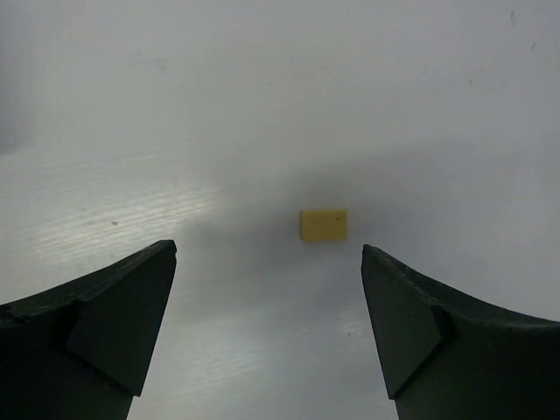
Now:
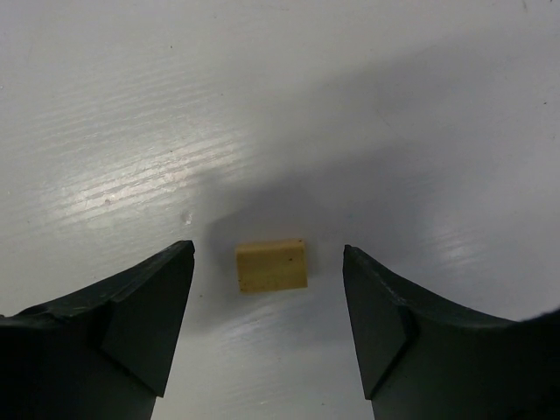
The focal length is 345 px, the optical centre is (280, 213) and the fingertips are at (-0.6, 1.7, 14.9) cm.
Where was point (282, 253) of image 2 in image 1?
[332, 214]
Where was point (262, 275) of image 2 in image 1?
[318, 227]
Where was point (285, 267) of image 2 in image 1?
[333, 223]
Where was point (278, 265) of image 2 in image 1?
[329, 221]
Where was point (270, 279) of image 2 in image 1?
[323, 231]
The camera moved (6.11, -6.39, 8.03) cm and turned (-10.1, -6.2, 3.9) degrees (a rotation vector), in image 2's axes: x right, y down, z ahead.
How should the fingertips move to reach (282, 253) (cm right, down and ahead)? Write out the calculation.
In image 1: (332, 214)
Lens distortion: small
Without the rotation = (332, 214) rotated by (10.1, 6.2, -3.9) degrees = (370, 147)
Parallax in y = 147 - 253 = -106 px
Pixels from centre = 147 - 213 = -66 px
Depth = (focal length * move down - pixels from centre * move ahead) / parallax = (345 * (-6.39) - (-66) * 8.03) / (-106) = (-2204.55 - (-529.98)) / (-106) = -1674.57 / (-106) = 15.8 cm
Right of the camera = (x - centre x) * depth / focal length = (282 - 280) * 15.8 / 345 = 0.1 cm
Down from the camera = (y - centre y) * depth / focal length = (253 - 213) * 15.8 / 345 = 1.8 cm
From the fingertips = (right, down, depth) - fingertips = (0.1, 1.8, 15.8) - (-0.6, 1.7, 14.9) = (0.7, 0.1, 0.9) cm
Is that point where the fingertips would close? yes
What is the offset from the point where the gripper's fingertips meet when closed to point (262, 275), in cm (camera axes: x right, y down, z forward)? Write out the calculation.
In image 1: (318, 227)
Lens distortion: small
Without the rotation = (318, 227) rotated by (10.1, 6.2, -3.9) degrees = (356, 162)
Parallax in y = 162 - 275 = -113 px
Pixels from centre = 162 - 213 = -51 px
Depth = (focal length * move down - pixels from centre * move ahead) / parallax = (345 * (-6.39) - (-51) * 8.03) / (-113) = (-2204.55 - (-409.53)) / (-113) = -1795.02 / (-113) = 15.9 cm
Right of the camera = (x - centre x) * depth / focal length = (262 - 280) * 15.9 / 345 = -0.8 cm
Down from the camera = (y - centre y) * depth / focal length = (275 - 213) * 15.9 / 345 = 2.9 cm
From the fingertips = (right, down, depth) - fingertips = (-0.8, 2.9, 15.9) - (-0.6, 1.7, 14.9) = (-0.2, 1.2, 1.0) cm
Is that point where the fingertips would close? maybe
